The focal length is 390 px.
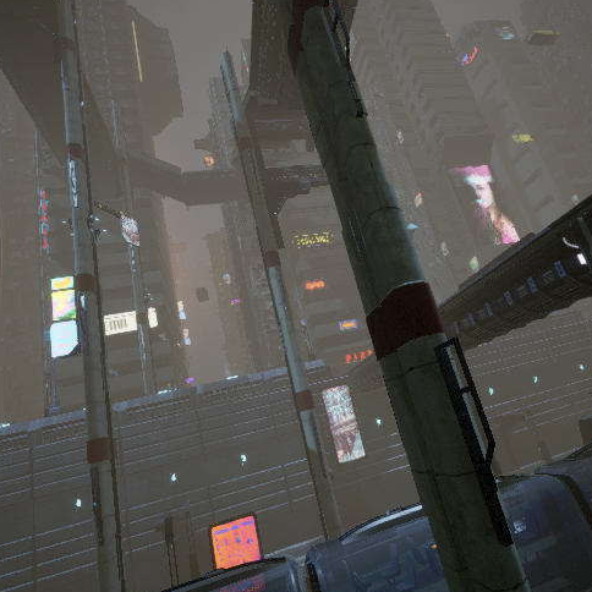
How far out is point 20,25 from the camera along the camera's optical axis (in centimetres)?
3143

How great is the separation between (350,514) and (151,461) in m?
16.6

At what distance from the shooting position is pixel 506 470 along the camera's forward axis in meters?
34.7

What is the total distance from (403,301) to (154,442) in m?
29.9

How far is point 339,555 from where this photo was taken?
19.4m

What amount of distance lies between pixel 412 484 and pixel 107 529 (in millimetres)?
24622

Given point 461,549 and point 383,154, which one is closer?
point 461,549

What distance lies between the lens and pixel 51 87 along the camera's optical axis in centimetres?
3645

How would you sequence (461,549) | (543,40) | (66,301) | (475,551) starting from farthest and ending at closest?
(543,40) → (66,301) → (461,549) → (475,551)

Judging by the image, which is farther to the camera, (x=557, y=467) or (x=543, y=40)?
(x=543, y=40)

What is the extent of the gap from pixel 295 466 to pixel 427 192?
160 feet

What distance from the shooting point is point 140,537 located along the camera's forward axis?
96.2 ft

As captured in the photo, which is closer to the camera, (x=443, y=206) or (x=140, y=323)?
(x=140, y=323)

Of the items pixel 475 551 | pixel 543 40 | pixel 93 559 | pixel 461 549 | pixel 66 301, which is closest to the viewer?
pixel 475 551

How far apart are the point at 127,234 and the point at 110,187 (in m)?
12.2

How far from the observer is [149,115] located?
2686 inches

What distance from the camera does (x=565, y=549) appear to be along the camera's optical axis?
11.4 metres

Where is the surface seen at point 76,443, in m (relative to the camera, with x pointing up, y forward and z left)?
(-11.35, 31.11, 16.66)

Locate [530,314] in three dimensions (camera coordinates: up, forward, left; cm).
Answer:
(-79, 1534, -966)

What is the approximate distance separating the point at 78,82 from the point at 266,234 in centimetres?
1722

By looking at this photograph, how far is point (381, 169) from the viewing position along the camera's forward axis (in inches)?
346

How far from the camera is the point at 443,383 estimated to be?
7080 mm

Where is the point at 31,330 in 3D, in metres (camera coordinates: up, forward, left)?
(-6.39, 73.78, 46.87)
